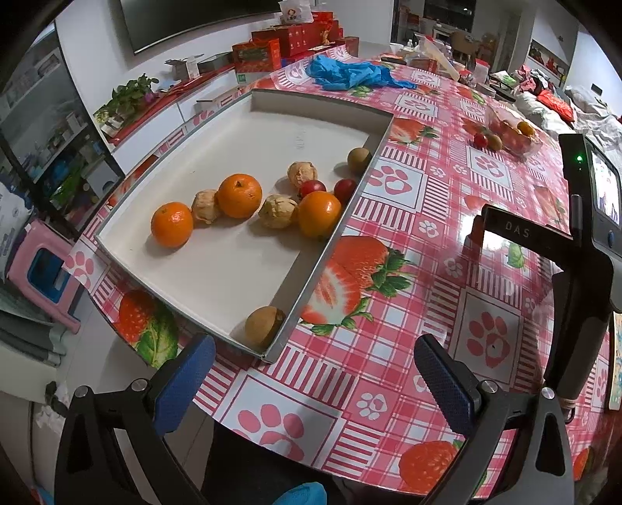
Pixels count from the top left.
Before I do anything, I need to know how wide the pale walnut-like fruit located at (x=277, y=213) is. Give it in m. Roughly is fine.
0.03 m

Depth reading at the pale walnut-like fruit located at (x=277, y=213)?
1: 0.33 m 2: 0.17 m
2

